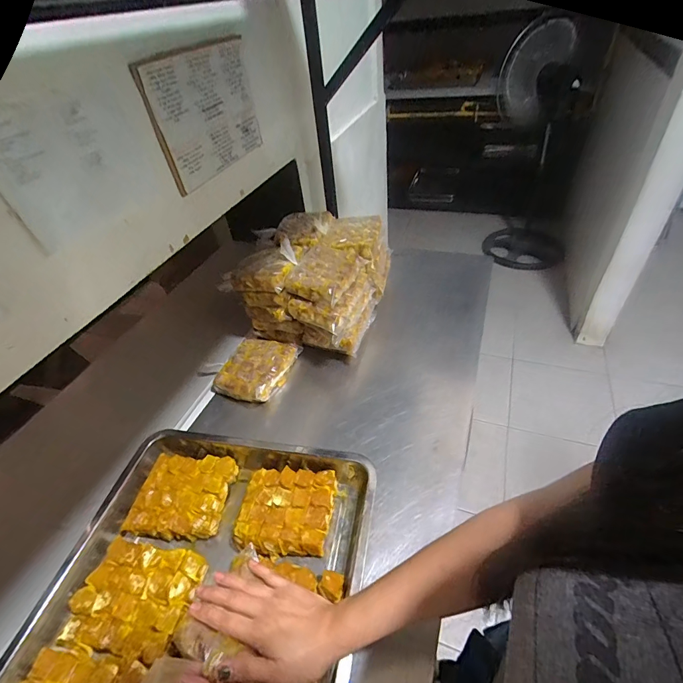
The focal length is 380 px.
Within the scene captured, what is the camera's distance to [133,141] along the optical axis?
1.782ft

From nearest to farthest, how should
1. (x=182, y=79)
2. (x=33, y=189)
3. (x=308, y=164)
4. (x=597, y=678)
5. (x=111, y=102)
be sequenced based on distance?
(x=597, y=678) < (x=33, y=189) < (x=111, y=102) < (x=182, y=79) < (x=308, y=164)

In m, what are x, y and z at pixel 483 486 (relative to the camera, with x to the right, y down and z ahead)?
(0.510, 0.522, 1.362)

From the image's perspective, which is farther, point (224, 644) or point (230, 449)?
point (230, 449)

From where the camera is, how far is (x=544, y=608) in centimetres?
20.1

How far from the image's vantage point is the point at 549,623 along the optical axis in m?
0.193

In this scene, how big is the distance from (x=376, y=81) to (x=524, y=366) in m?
1.333

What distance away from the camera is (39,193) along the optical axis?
44.4cm

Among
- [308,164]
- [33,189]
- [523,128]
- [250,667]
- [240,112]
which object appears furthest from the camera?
[523,128]

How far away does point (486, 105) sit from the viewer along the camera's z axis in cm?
213.7

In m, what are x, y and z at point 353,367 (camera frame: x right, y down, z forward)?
(0.025, 0.052, 0.775)

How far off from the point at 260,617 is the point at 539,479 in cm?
126.0

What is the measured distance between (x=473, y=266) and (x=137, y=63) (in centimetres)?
83.7

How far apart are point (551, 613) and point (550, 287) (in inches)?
71.71

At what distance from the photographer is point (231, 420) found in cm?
71.5

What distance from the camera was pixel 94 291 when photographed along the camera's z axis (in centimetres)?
52.1

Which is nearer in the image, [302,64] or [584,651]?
[584,651]

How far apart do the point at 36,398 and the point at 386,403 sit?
0.642m

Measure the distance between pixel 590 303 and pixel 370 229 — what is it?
4.554ft

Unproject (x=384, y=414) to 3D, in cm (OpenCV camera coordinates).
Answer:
(7.8, 13.0, 67.7)

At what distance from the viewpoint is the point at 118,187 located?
1.756ft

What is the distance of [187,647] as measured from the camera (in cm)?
37.4
